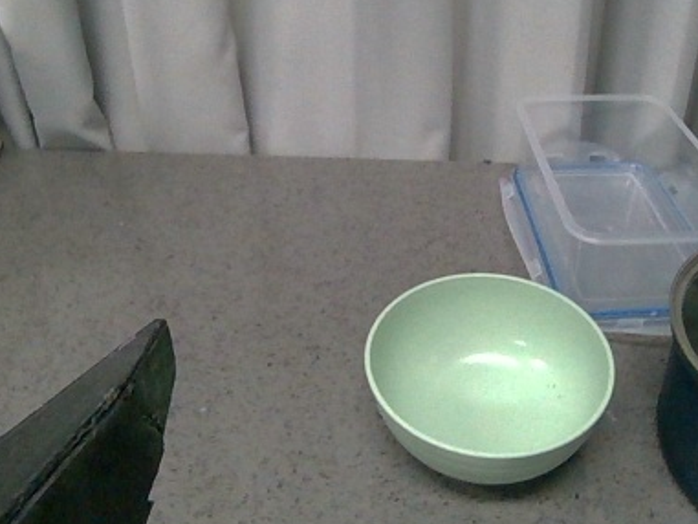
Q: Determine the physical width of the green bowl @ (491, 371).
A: The green bowl @ (491, 371): about 12.8 centimeters.
